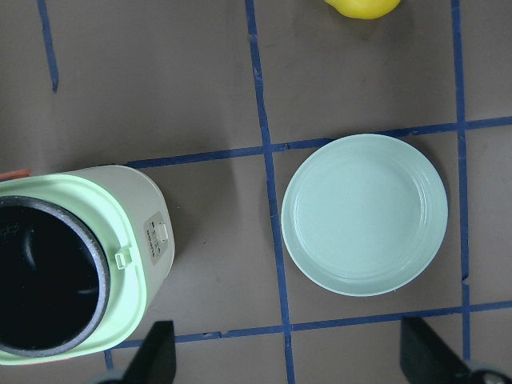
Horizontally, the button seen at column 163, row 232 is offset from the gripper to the left.
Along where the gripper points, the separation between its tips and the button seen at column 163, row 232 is 23.2 cm.
